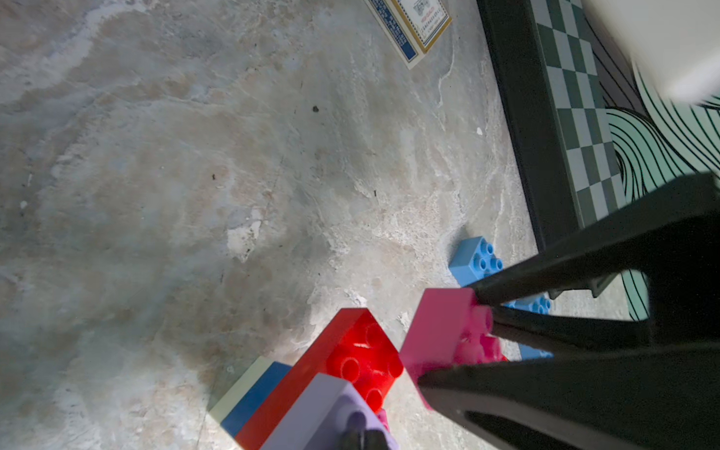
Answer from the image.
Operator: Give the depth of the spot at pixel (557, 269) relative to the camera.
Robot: Approximately 0.107 m.
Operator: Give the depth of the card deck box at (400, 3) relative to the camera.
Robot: Approximately 0.267 m.
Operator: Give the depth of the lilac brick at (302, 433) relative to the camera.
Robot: Approximately 0.092 m.
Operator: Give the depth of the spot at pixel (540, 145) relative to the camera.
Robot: Approximately 0.351 m.
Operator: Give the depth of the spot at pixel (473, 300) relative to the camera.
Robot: Approximately 0.118 m.
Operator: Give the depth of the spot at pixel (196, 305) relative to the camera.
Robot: Approximately 0.148 m.
